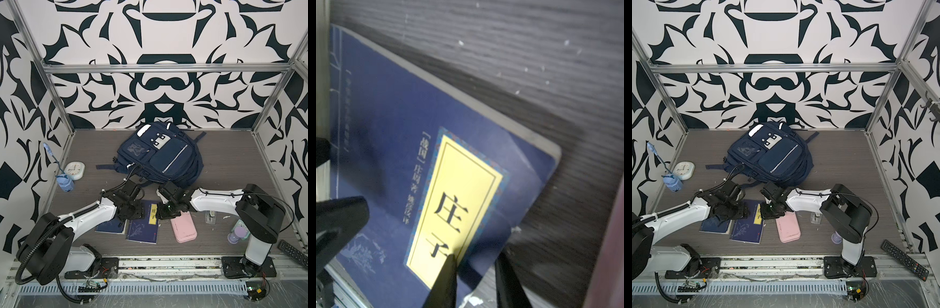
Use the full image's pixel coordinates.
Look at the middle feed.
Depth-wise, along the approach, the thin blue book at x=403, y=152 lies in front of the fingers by 25 mm.
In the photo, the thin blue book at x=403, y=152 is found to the left of the gripper.
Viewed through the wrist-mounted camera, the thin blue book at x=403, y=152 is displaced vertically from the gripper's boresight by 48 mm up.
